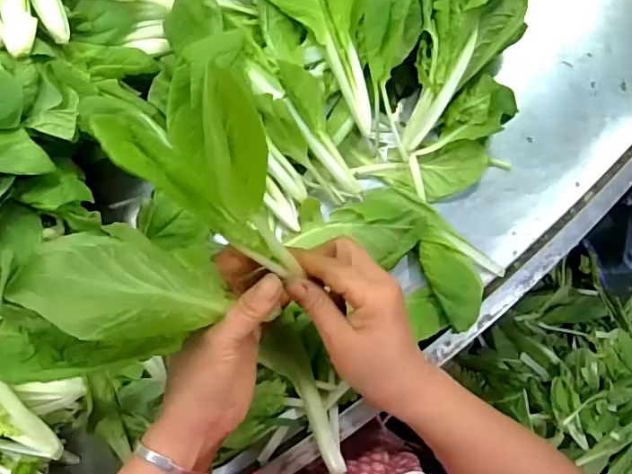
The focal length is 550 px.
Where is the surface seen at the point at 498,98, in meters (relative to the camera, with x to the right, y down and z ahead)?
(0.179, -0.130, 0.500)

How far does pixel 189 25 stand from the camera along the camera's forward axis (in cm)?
41.8

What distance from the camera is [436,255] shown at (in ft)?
1.56

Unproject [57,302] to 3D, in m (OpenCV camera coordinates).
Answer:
(-0.131, 0.033, 0.259)

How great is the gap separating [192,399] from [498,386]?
519 mm

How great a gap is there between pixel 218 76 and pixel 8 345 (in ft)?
0.64

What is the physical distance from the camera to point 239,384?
354mm

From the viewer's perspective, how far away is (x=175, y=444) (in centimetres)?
32.8

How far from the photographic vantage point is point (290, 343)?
0.43 m

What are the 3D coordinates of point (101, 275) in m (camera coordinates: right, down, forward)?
(-0.124, 0.022, 0.305)

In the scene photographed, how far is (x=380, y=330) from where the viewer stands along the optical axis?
1.141 ft

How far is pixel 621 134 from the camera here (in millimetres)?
532

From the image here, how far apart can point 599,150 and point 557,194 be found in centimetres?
8.2

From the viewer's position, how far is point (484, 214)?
0.50m

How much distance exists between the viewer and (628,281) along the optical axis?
1.33m
